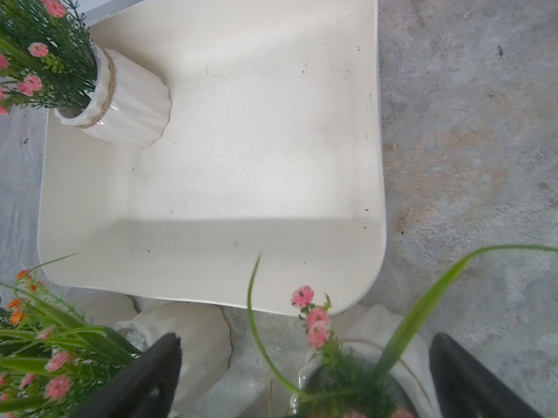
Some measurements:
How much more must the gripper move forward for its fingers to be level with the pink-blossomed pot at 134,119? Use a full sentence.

The approach depth from the fingertips to the pink-blossomed pot at 134,119 is about 9.1 inches.

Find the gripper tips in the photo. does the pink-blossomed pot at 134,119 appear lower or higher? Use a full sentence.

In the photo, the pink-blossomed pot at 134,119 appears higher than the gripper tips.

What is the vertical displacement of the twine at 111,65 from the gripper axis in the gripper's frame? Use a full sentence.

In gripper coordinates, the vertical delta from the gripper's pointing axis to the twine at 111,65 is 3.3 inches up.

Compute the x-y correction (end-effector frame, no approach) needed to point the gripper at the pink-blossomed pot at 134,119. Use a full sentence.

To point right at the pink-blossomed pot at 134,119, I need to shift 7.7 inches to the left and 1.2 inches up.

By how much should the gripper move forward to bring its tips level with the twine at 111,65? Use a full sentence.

The remaining forward travel before the fingers are even with the twine at 111,65 is 8.7 inches.

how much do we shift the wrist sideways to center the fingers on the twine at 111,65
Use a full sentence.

The TCP must translate sideways to align with the twine at 111,65, by 7.7 inches to the left.

